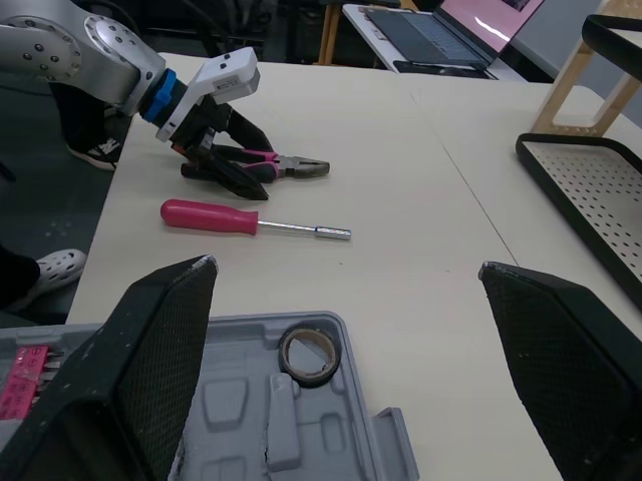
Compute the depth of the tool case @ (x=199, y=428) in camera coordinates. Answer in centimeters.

23.5

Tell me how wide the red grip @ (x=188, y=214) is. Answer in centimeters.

2.2

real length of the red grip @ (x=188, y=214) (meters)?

0.084

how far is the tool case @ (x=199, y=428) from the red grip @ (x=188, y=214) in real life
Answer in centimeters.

18.0

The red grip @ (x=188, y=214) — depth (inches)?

13.6

